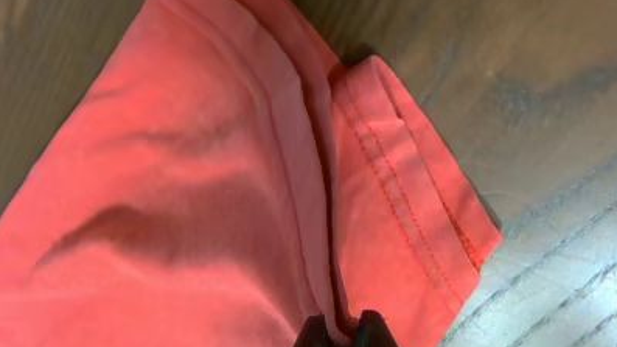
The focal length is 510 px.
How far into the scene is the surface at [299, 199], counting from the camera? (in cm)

20.3

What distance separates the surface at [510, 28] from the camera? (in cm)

17.3

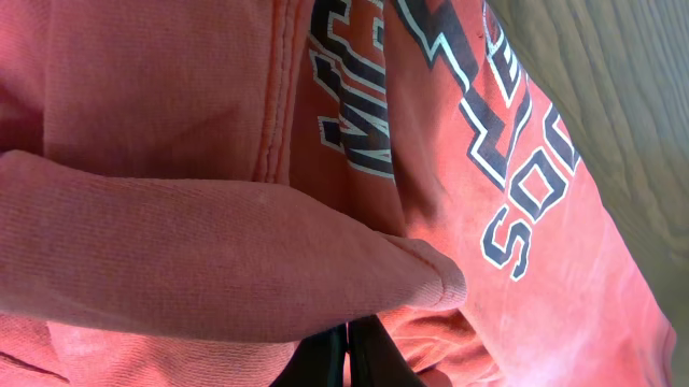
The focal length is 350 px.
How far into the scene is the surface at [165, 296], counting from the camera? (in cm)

7.3

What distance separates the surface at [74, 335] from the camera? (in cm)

9.2

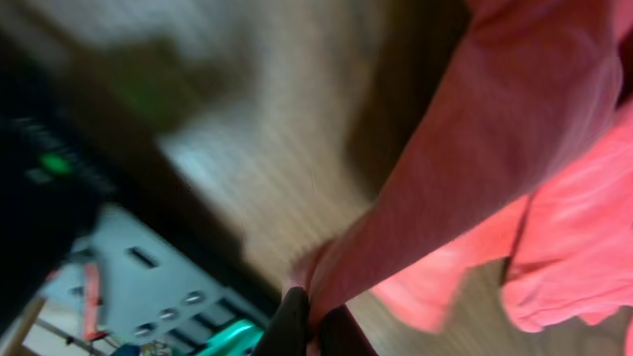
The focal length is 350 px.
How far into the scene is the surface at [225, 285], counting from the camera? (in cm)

18.4

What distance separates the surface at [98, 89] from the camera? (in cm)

15.1

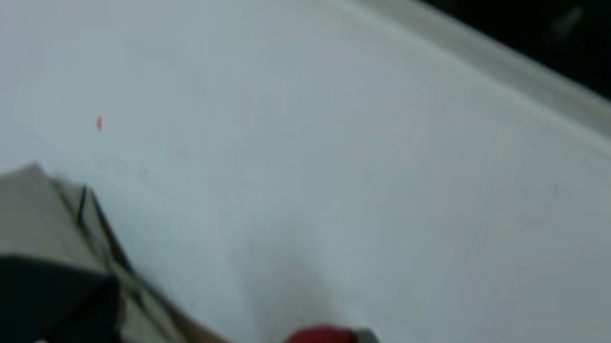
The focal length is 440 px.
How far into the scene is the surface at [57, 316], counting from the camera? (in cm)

30.7

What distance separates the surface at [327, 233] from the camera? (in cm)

36.0

